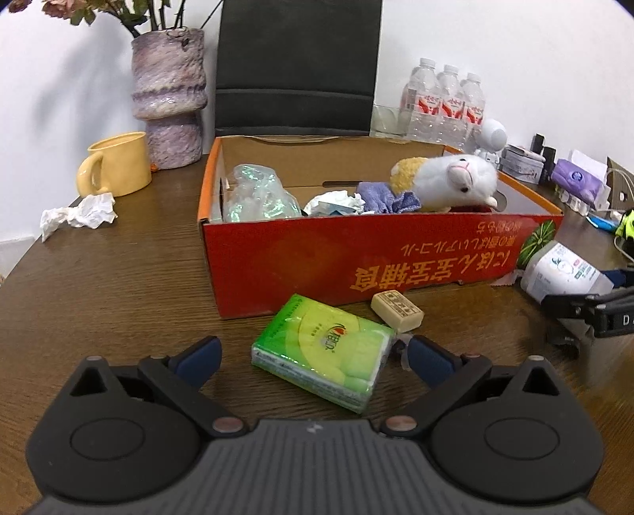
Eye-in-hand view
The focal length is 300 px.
Estimate the distance between the camera and the spot at (151, 86). (Unit: millimeters) Tell me briefly.
Answer: Roughly 339 millimetres from the viewpoint.
How far back from the lens is the spot at (122, 157)? (Unit: millimeters) Answer in a sentence.
Answer: The camera is 321 millimetres from the spot at (122, 157).
I'm trying to tell which is farther from the camera, the spot at (172, 171) or the spot at (547, 371). Answer in a sentence.
Answer: The spot at (172, 171) is the farther one.
What is the depth value of the spot at (441, 72)? (Unit: millimeters) Tell me briefly.
Answer: Looks like 501 millimetres.
